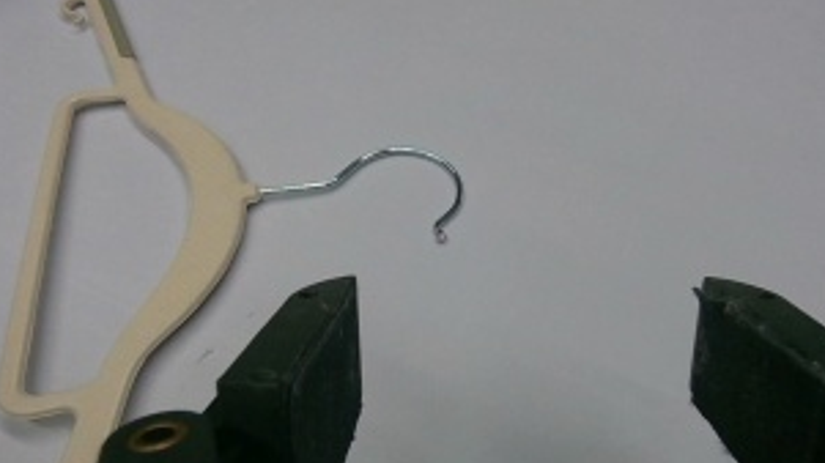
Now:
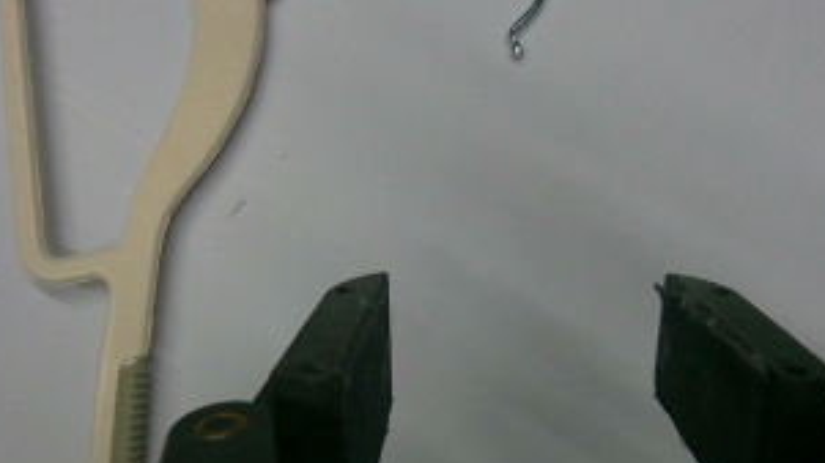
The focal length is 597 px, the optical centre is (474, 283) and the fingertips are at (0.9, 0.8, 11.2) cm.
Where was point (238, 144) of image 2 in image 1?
[212, 307]
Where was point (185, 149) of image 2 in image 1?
[167, 306]
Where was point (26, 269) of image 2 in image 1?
out of view
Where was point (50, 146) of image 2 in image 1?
[48, 310]
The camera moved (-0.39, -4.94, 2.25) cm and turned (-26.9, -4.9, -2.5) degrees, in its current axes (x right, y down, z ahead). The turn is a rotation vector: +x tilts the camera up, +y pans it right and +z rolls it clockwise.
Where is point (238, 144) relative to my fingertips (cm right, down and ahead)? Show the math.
Match in image 1: (212, 307)
Lens distortion: small
Corrected for the turn = (212, 307) rotated by (26.9, 4.9, 2.5) degrees = (254, 2)
Disparity in y = 2 - 144 = -142 px
Pixels from centre = 2 - 283 = -281 px
Depth = (focal length * move down - pixels from centre * move ahead) / disparity = (597 * (-4.94) - (-281) * 2.25) / (-142) = (-2949.18 - (-632.25)) / (-142) = -2316.93 / (-142) = 16.3 cm
Right of the camera = (x - centre x) * depth / focal length = (238 - 474) * 16.3 / 597 = -6.4 cm
Down from the camera = (y - centre y) * depth / focal length = (144 - 283) * 16.3 / 597 = -3.8 cm
From the fingertips = (right, down, depth) - fingertips = (-6.4, -3.8, 16.3) - (0.9, 0.8, 11.2) = (-7.3, -4.6, 5.1) cm
Would closing now pinch that exact spot? no
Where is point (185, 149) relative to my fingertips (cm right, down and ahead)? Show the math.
Match in image 1: (167, 306)
Lens distortion: small
Corrected for the turn = (167, 306) rotated by (26.9, 4.9, 2.5) degrees = (208, 0)
Disparity in y = 0 - 149 = -149 px
Pixels from centre = 0 - 283 = -283 px
Depth = (focal length * move down - pixels from centre * move ahead) / disparity = (597 * (-4.94) - (-283) * 2.25) / (-149) = (-2949.18 - (-636.75)) / (-149) = -2312.43 / (-149) = 15.5 cm
Right of the camera = (x - centre x) * depth / focal length = (185 - 474) * 15.5 / 597 = -7.5 cm
Down from the camera = (y - centre y) * depth / focal length = (149 - 283) * 15.5 / 597 = -3.5 cm
From the fingertips = (right, down, depth) - fingertips = (-7.5, -3.5, 15.5) - (0.9, 0.8, 11.2) = (-8.4, -4.3, 4.3) cm
Would closing now pinch that exact spot? no
